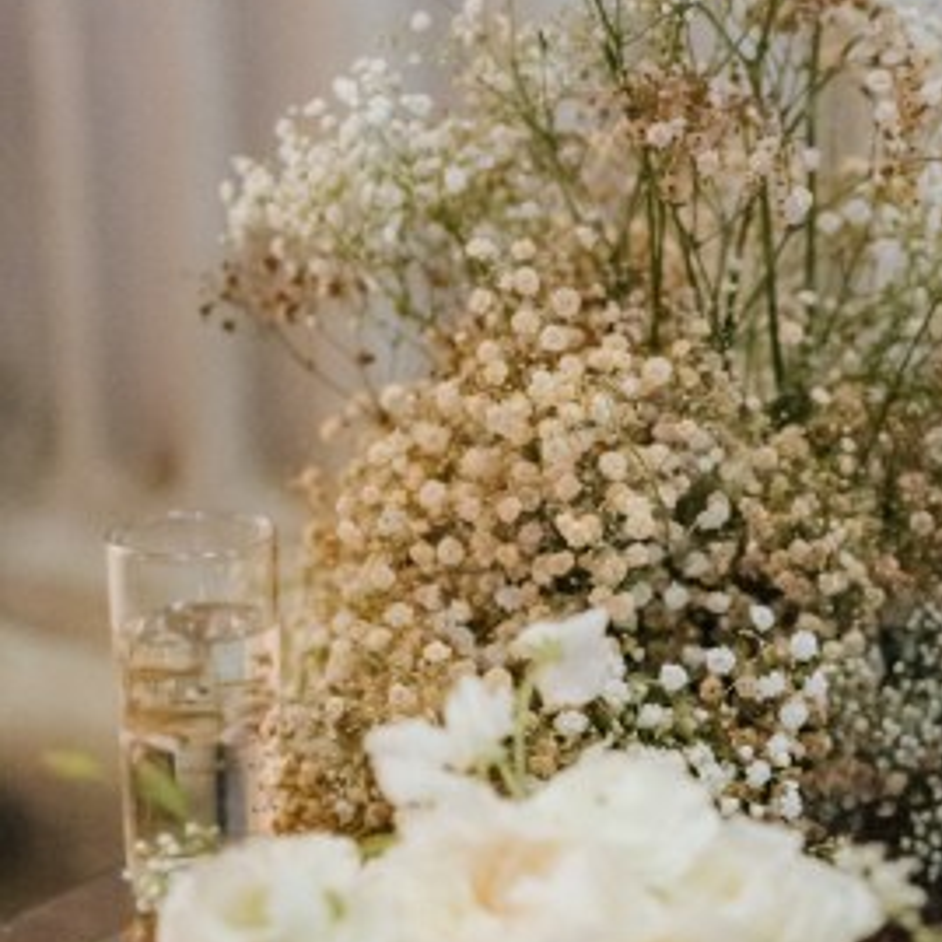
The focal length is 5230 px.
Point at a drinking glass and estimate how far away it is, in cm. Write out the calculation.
Pixel: (190, 684)
Endpoints: (152, 905), (201, 513)
Apparent span = sqrt((201 - 152)^2 + (905 - 513)^2) = 395 px
True span: about 15.1 cm
Depth = focal length * true span / apparent span = 5230 * 15.1 / 395 = 199.9 cm
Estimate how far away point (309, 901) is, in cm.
151.6
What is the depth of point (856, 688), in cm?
199.3
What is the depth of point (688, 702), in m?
1.943
